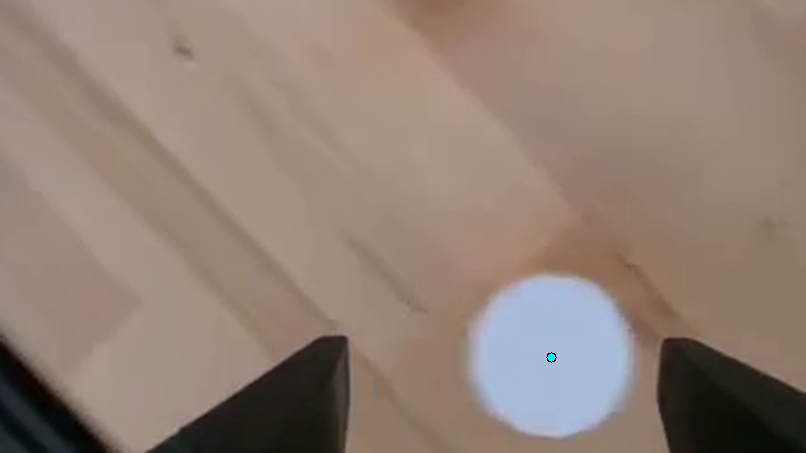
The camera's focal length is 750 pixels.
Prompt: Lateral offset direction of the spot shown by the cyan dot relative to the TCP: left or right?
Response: Right.

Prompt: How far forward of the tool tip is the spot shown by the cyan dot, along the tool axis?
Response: Roughly 9 cm.

